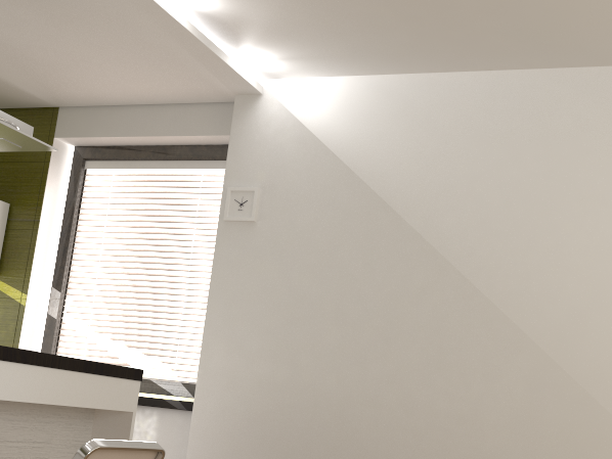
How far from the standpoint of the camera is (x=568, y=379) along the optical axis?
12.9 feet

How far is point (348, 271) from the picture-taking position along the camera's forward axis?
4.46 meters

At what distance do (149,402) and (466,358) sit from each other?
1.72 metres

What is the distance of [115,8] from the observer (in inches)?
160

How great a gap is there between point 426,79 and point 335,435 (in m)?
1.81

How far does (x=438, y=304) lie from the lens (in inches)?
167

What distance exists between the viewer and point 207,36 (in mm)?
4453

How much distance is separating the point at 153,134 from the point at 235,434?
1.82m

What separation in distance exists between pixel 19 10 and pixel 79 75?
755 mm

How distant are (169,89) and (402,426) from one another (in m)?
2.22

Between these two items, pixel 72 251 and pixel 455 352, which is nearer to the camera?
pixel 455 352

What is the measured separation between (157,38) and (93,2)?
0.38m

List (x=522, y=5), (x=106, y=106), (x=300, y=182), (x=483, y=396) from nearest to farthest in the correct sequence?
1. (x=522, y=5)
2. (x=483, y=396)
3. (x=300, y=182)
4. (x=106, y=106)

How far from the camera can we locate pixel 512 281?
413 cm

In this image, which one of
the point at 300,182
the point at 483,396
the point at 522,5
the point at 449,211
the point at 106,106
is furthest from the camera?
the point at 106,106

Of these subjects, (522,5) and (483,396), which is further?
(483,396)

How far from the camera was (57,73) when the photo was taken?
497 centimetres

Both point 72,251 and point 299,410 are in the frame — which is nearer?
point 299,410

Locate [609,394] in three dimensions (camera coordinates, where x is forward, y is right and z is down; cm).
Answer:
(384, 131, 71)

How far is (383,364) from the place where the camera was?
168 inches

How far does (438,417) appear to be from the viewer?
4112 mm

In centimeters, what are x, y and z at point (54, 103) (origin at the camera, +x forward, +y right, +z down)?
(549, -148, -74)

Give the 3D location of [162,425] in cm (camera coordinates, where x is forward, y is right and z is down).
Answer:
(479, -76, 104)
